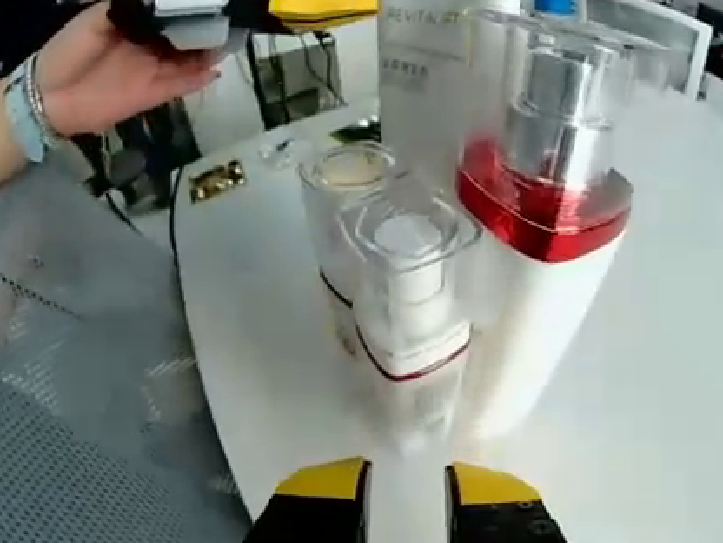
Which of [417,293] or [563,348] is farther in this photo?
[563,348]

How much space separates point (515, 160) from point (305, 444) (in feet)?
0.50

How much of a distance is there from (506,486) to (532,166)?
80mm

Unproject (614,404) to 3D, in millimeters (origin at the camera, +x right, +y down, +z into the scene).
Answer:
(131, 69, 150)

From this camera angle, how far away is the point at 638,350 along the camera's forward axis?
0.556ft

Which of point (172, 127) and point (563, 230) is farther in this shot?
point (172, 127)

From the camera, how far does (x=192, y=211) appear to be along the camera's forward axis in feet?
1.09

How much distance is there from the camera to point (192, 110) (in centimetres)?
147.6

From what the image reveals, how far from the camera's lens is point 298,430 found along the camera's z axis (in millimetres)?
168

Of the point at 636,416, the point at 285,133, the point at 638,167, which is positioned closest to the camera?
the point at 636,416

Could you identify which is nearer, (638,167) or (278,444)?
(278,444)

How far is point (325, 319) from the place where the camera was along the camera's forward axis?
0.21 metres

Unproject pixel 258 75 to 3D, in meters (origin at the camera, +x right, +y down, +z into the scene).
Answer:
(-0.445, -0.809, 1.331)

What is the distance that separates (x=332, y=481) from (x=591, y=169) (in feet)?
0.33

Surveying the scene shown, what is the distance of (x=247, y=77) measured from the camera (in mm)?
1476

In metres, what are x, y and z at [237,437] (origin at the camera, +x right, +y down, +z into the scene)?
(-0.066, 0.083, 0.167)

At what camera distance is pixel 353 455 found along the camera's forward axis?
0.512ft

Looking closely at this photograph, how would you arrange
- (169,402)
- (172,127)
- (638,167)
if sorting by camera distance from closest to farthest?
1. (169,402)
2. (638,167)
3. (172,127)

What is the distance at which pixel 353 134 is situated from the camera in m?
0.40

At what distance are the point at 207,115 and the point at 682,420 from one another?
1856 millimetres

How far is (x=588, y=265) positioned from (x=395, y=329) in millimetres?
49

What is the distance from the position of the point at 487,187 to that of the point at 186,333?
218mm

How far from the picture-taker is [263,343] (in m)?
0.21
